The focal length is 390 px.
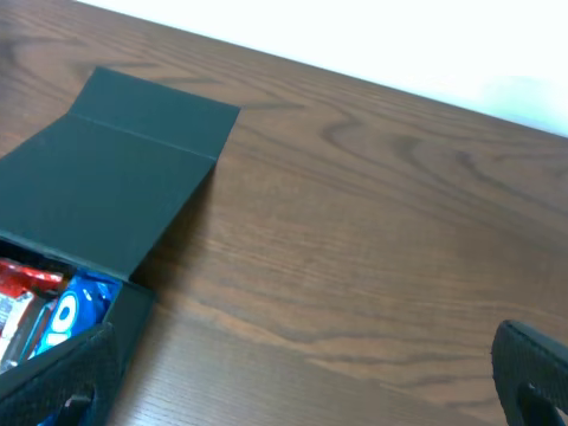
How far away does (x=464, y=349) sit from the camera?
38.7 centimetres

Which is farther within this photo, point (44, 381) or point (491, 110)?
point (491, 110)

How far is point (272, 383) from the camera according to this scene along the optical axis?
1.248ft

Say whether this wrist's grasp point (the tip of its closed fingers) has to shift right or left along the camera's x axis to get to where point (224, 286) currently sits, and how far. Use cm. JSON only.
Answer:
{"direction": "left", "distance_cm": 6.7}

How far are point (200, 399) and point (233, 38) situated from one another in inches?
17.45

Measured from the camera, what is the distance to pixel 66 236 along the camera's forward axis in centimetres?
35.7

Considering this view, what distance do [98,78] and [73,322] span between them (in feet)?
1.063

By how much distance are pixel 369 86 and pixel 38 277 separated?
434 mm

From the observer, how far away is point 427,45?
0.439 meters

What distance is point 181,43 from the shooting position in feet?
1.711

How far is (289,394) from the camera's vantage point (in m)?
0.377

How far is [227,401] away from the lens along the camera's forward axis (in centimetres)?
37.6

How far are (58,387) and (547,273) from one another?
1.564 feet

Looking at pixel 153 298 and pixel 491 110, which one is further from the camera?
pixel 491 110

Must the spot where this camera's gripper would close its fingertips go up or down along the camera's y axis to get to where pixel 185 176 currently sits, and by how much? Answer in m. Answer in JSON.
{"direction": "up", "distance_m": 0.075}

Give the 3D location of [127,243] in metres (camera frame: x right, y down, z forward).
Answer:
(-0.144, 0.028, 0.360)

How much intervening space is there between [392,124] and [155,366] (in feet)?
1.260

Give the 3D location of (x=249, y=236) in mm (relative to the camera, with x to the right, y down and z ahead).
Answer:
(-38, 26, 431)

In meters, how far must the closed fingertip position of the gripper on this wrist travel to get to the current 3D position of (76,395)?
0.050

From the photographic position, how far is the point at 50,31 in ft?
1.737

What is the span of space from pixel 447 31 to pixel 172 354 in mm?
454

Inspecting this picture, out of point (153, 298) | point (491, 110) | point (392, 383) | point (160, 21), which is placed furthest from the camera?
point (160, 21)

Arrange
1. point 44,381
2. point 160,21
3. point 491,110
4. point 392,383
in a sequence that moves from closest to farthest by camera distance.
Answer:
point 44,381
point 392,383
point 491,110
point 160,21

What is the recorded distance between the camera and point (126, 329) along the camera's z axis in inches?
14.42

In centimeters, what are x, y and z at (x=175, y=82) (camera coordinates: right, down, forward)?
(-13.9, -16.9, 50.0)

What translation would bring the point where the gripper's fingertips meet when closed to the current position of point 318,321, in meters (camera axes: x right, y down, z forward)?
(0.033, 0.078, 0.304)

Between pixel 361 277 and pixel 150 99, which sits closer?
pixel 361 277
